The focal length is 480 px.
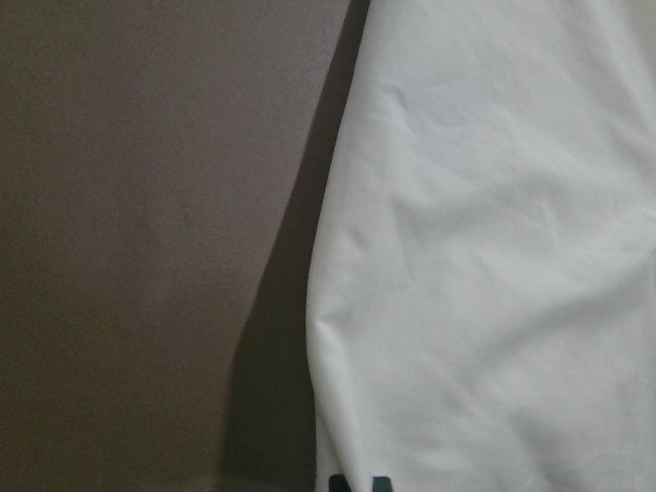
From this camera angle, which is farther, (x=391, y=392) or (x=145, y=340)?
(x=391, y=392)

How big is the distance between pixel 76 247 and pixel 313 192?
0.263 ft

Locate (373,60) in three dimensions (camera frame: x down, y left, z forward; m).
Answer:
(-0.071, -0.017, 0.181)

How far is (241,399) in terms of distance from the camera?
0.159 metres

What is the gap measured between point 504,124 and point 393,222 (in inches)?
3.39

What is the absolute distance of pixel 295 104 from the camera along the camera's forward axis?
0.175 meters

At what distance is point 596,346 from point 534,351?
0.046 m

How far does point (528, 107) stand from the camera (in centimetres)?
23.2

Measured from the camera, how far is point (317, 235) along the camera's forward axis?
6.60 inches

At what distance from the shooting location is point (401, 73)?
0.614 ft

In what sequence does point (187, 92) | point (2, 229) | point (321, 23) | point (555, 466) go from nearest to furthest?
1. point (2, 229)
2. point (187, 92)
3. point (321, 23)
4. point (555, 466)

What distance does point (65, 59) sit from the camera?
0.139 metres

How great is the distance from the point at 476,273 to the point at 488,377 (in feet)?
0.142

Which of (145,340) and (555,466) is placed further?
(555,466)

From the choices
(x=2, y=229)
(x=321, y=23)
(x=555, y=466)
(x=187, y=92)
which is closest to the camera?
(x=2, y=229)

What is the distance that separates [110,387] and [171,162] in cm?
7.1

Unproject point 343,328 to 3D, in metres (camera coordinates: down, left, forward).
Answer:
(0.028, -0.005, 0.165)

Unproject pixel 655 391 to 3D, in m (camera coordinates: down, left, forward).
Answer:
(0.077, -0.177, 0.257)

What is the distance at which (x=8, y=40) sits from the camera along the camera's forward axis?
0.435ft

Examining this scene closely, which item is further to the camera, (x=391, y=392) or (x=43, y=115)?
(x=391, y=392)

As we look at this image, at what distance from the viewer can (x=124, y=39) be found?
148 mm

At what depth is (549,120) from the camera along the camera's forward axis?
0.239 meters

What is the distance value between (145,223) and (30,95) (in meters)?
0.047
